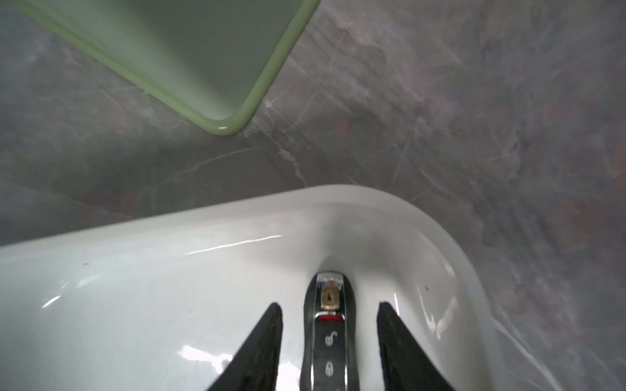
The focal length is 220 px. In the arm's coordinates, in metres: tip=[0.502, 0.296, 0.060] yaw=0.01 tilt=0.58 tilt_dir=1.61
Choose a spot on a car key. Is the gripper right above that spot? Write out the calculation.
Car key: pixel (330, 342)
Where the gripper would land: (324, 297)
Offset right in the picture ~ 0.004 m
Offset up in the picture ~ -0.020 m
Picture right, in the arm's axes = (cos(yaw), sin(yaw)) = (cos(0.01), sin(0.01)) = (1.000, 0.010)
Picture up, in the arm's axes = (-sin(yaw), cos(yaw)) = (-0.010, 1.000)
Move = offset right * picture right + offset up * picture up = 0.004 * (1.000, 0.010) + (-0.020) * (-0.010, 1.000) = (0.004, -0.020) m
Target = tip + move = (0.502, 0.296) + (0.004, -0.020) = (0.506, 0.276) m
Distance to move = sqrt(0.004**2 + (-0.020)**2) = 0.02040 m
Lined up (within 0.02 m)? 0.02040 >= 0.02, so no
